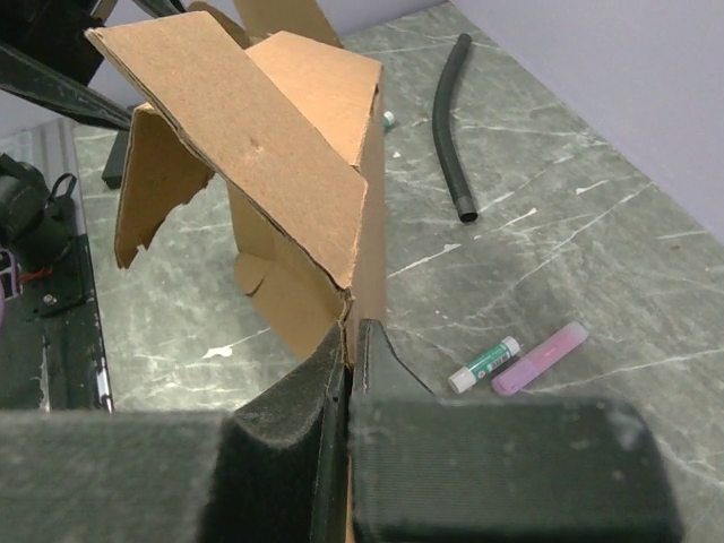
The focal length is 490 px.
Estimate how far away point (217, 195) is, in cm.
68.6
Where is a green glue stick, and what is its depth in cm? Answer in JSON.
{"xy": [505, 350], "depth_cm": 50.9}
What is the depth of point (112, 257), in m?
0.638
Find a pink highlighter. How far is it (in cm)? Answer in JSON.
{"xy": [571, 336], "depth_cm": 51.5}
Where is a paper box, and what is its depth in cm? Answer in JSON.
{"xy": [261, 113], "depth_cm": 10.9}
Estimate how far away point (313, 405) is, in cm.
8.1
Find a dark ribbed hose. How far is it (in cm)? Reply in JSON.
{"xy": [458, 186], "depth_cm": 63.5}
